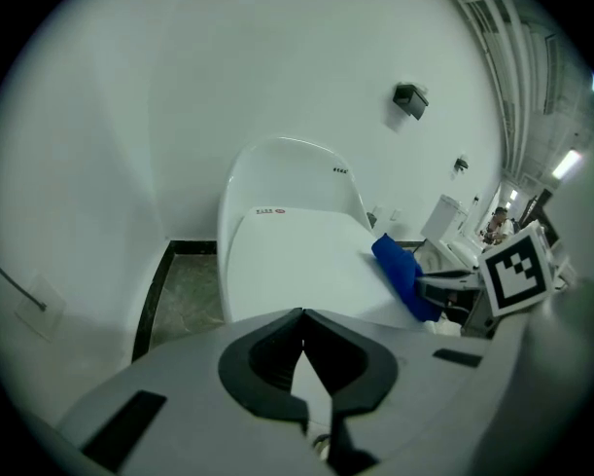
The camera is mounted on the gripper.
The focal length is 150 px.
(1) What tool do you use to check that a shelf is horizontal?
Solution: A spirit level
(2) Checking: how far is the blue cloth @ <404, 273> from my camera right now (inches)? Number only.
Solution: 7.6
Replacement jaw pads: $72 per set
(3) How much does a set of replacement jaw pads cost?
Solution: A set of replacement jaw pads costs $72.
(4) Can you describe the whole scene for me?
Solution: The camera looks past a pair of black gripper jaws at a smooth white object with a rounded back, set in a corner with pale walls and dark skirting. On the right, another gripper with a black-and-white square marker is by a rolled blue item. Further back on that side there are pipes overhead, bright lights and a person in the distance.
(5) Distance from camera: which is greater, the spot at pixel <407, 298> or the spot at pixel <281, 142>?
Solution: spot at pixel <281, 142>
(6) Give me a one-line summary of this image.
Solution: A wide-angle gripper view shows a glossy white seat-like object against pale walls, with a second gripper at the right holding something blue.
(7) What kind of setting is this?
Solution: Indoors, in a white-walled corner
